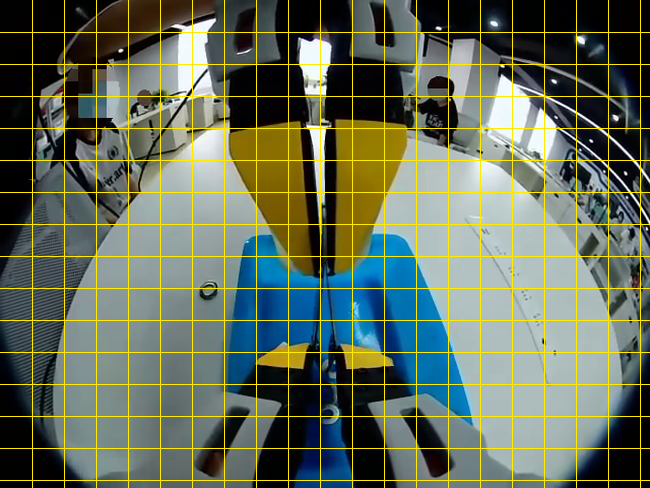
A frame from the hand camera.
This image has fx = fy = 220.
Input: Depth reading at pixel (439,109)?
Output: 1.458 m.
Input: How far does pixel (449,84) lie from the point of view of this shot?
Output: 1.226 m.
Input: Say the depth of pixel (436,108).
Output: 1.471 m.
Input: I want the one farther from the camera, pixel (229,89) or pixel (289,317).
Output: Pixel (289,317).
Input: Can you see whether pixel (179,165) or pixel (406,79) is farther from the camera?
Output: Pixel (179,165).
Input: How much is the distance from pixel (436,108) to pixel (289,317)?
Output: 2.136 m.
